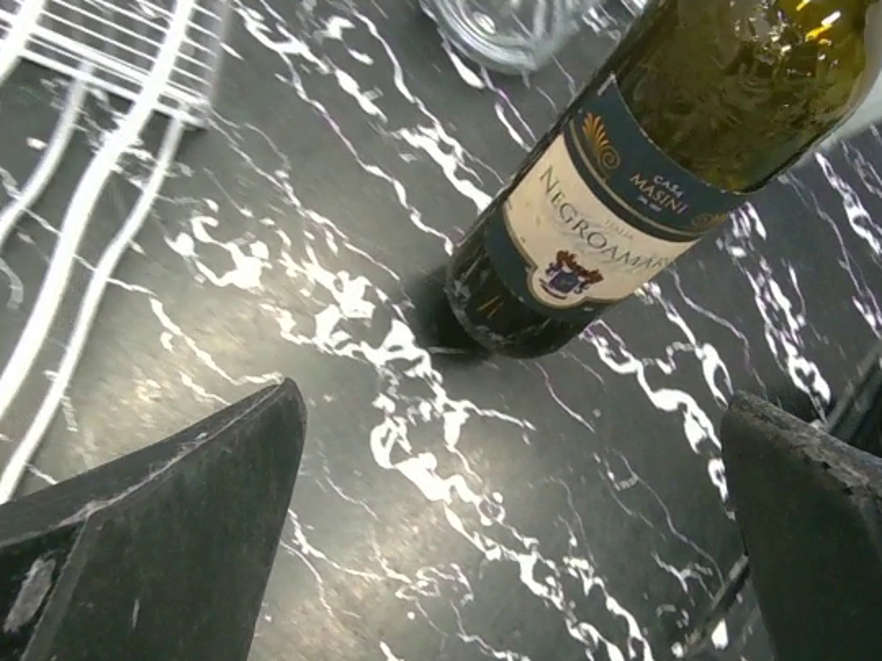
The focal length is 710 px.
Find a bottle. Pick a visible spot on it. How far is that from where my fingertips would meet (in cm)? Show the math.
Where the fingertips would meet: at (506, 400), depth ≈ 14.9 cm
Bottle: at (740, 71), depth ≈ 20.5 cm
Forward = object depth - fingertip depth = 20.5 - 14.9 = 5.6 cm
Right of the fingertips ≈ 6.7 cm
Down from the fingertips ≈ -8.9 cm
Distance = sqrt(forward^2 + right^2 + down^2) = sqrt(5.6^2 + 6.7^2 + (-8.9)^2) = 12.5 cm
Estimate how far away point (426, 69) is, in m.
0.414
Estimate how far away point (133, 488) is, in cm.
9.0
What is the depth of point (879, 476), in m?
0.095
